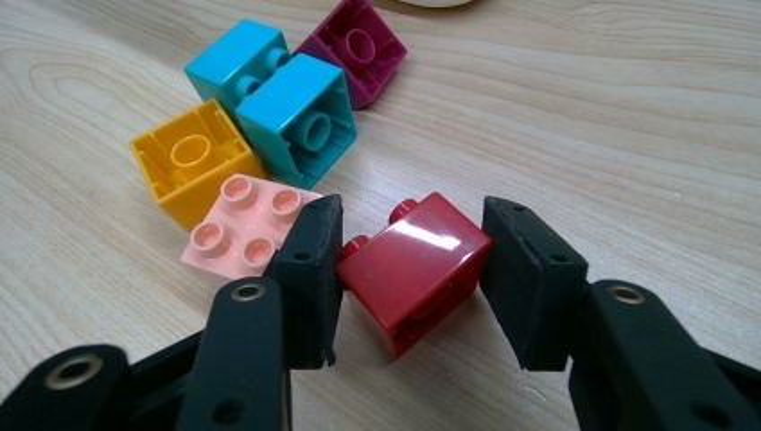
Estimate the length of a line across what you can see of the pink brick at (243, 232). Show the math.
Actual span ≈ 3.0 cm
Edges: (217, 274), (275, 183)
Span in the image = √((275 - 217)² + (274 - 183)²) = 108 px
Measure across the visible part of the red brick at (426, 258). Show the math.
Actual span ≈ 3.0 cm
Edges: (365, 306), (473, 223)
Span in the image = √((473 - 365)² + (306 - 223)²) = 136 px
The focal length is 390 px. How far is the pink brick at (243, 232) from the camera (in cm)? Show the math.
Depth = focal length · actual span / span in the image = 390 · 3.0 / 108 = 10.8 cm
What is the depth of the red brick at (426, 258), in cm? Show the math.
Depth = focal length · actual span / span in the image = 390 · 3.0 / 136 = 8.6 cm
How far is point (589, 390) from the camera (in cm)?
6.4
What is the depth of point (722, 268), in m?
0.11
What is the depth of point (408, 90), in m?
0.16
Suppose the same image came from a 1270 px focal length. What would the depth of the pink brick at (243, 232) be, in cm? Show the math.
Depth = focal length · actual span / span in the image = 1270 · 3.0 / 108 = 35.3 cm
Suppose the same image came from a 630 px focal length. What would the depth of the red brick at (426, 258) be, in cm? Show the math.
Depth = focal length · actual span / span in the image = 630 · 3.0 / 136 = 13.9 cm
